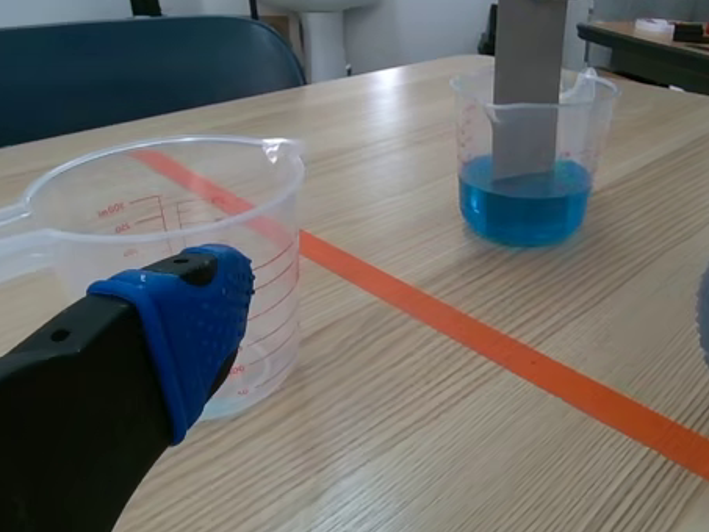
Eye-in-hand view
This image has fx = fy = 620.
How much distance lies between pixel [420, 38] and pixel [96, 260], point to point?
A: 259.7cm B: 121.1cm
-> A
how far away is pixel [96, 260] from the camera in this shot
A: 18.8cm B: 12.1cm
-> A
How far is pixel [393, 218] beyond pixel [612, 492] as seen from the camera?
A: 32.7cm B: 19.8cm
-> B
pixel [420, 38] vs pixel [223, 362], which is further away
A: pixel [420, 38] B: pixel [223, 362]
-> A
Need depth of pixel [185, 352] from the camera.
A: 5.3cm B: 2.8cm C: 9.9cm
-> C
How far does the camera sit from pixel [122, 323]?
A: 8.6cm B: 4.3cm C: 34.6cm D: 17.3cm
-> A
